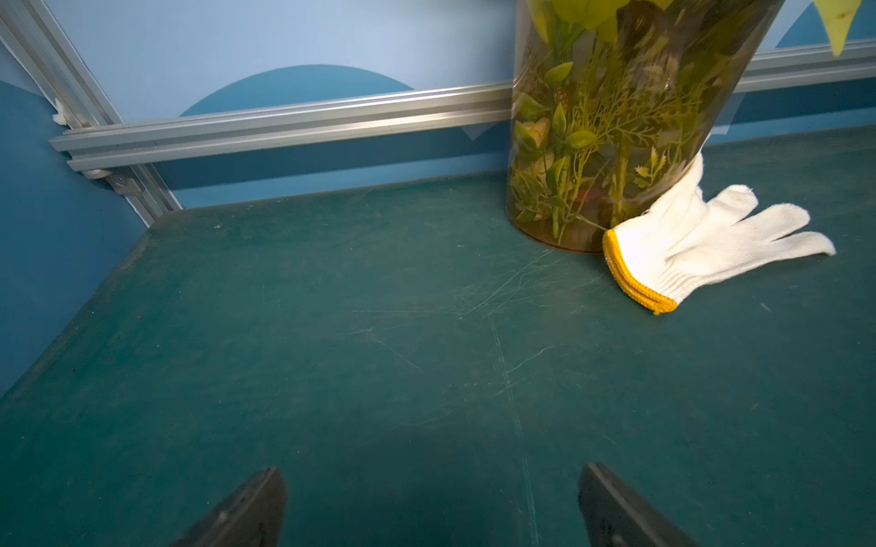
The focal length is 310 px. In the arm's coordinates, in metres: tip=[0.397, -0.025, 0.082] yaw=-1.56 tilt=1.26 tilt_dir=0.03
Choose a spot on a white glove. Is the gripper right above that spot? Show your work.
White glove: at (702, 241)
Where the gripper would land: (442, 523)
Error right in the image ≈ 0.210 m
Error up in the image ≈ 0.167 m
Image right, in the arm's axes = (cos(yaw), sin(yaw)) = (cos(-1.56), sin(-1.56)) = (0.011, -1.000)
Image up, in the arm's axes = (-sin(yaw), cos(yaw)) = (1.000, 0.011)
Move = error right × image right + error up × image up = 0.210 × (0.011, -1.000) + 0.167 × (1.000, 0.011) = (0.169, -0.208) m
New position = tip + move = (0.397, -0.025) + (0.169, -0.208) = (0.566, -0.233) m
Distance to move = √(0.169² + (-0.208)²) = 0.268 m
Lined up (within 0.02 m)? 0.268 ≥ 0.02, so no
